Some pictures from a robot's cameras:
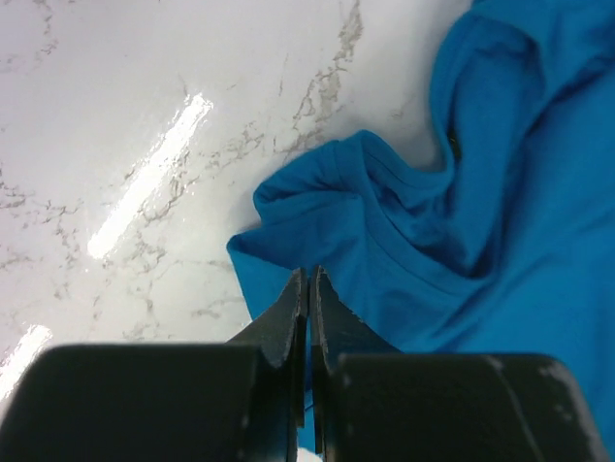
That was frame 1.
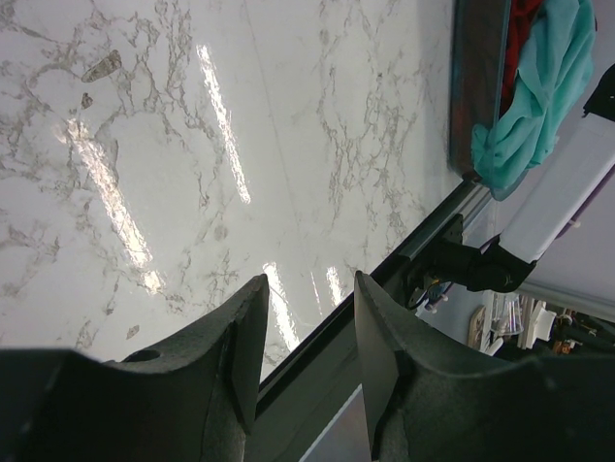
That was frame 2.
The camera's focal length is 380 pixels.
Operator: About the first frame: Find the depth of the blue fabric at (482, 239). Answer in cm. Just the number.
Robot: 22.1
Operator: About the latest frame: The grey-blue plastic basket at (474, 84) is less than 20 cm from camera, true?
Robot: No.
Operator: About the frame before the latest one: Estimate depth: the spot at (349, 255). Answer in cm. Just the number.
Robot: 22.6
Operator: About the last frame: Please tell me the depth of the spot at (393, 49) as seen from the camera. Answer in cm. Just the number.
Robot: 41.5
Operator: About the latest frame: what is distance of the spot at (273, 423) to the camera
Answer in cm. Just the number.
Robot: 39.9
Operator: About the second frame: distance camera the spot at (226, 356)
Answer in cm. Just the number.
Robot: 8.0
